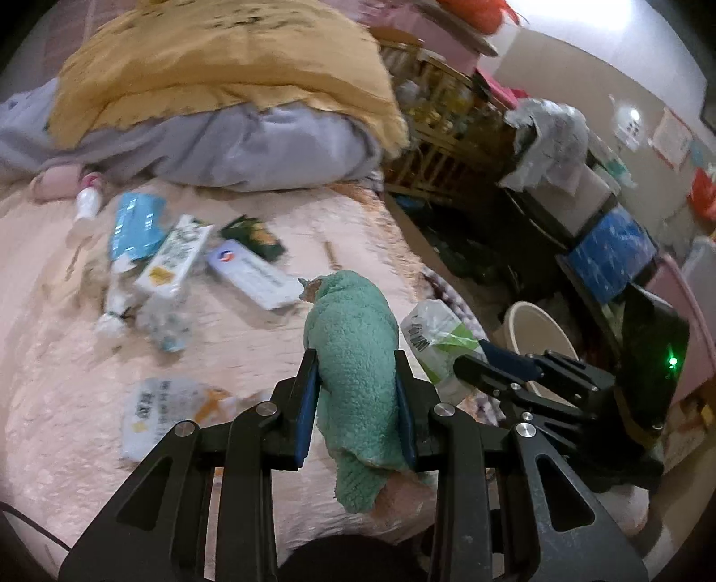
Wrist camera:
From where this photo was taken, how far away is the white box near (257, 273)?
roughly 29.4 centimeters

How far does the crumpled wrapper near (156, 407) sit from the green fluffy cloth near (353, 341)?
roughly 18.9 centimeters

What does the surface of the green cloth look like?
It has a fuzzy, looped texture like a towel.

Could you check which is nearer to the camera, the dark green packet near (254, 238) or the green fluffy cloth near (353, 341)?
the green fluffy cloth

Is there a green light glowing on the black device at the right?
Yes, a small green light is glowing on it.

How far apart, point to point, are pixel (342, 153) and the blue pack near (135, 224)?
roughly 31.6 centimeters

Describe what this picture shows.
A black gripper holds a rolled green cloth over a pale pink bed cover scattered with small packets and boxes, while a second gripper on the right holds a white and green packet in a cluttered room.

